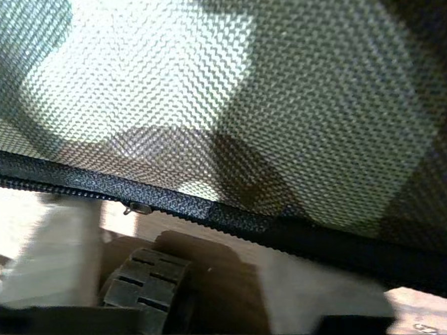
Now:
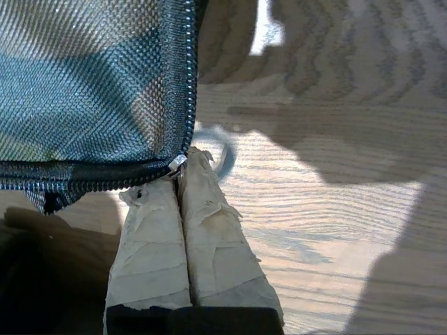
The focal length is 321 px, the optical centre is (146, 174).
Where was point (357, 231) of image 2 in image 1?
out of view
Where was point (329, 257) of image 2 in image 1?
out of view
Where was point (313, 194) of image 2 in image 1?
out of view
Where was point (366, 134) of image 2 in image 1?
out of view
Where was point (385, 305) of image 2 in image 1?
out of view
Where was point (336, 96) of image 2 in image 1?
out of view
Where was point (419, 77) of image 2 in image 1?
out of view
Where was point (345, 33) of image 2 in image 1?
out of view
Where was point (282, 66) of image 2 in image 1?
out of view
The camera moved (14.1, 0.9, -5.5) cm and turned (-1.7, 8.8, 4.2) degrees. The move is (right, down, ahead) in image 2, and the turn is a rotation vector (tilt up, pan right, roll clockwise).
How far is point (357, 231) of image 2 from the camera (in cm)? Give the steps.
Match in image 1: out of view, so can't triangulate
Estimated depth ≈ 30.2 cm
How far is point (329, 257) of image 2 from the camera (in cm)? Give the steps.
Match in image 1: out of view, so can't triangulate
Estimated depth ≈ 32.7 cm
